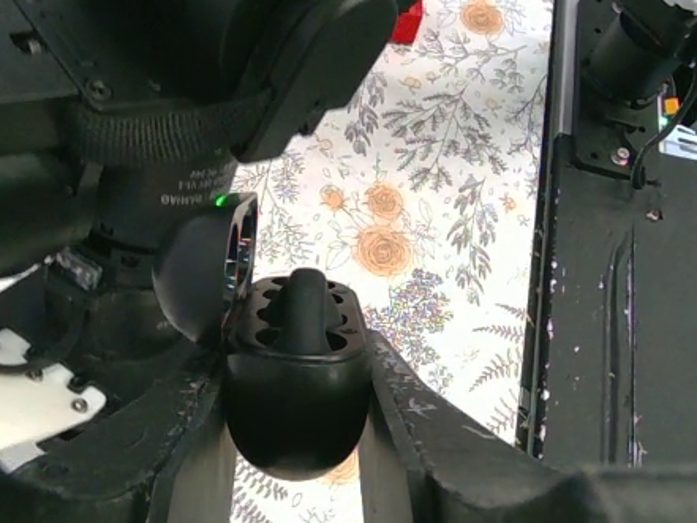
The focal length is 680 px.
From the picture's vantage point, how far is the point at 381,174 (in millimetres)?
519

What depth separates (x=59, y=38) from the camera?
0.164 metres

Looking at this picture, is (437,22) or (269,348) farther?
(437,22)

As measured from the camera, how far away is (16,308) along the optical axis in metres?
0.244

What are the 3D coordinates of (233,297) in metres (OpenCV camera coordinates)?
(-0.019, 0.006, 0.111)

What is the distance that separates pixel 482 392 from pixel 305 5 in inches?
13.65

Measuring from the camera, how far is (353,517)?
0.405m

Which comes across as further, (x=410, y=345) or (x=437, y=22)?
(x=437, y=22)

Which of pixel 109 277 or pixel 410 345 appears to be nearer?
pixel 109 277

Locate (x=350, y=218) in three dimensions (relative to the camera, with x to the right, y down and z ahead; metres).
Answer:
(0.000, -0.031, 0.496)

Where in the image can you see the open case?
(294,411)

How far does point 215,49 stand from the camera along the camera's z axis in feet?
0.528

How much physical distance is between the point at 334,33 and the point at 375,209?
346mm

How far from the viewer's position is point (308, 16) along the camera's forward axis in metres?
0.156

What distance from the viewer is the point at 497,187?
53.1 centimetres

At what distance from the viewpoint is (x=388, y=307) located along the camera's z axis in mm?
470

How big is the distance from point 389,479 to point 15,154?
12.8 cm

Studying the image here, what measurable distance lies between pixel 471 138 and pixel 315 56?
15.97 inches
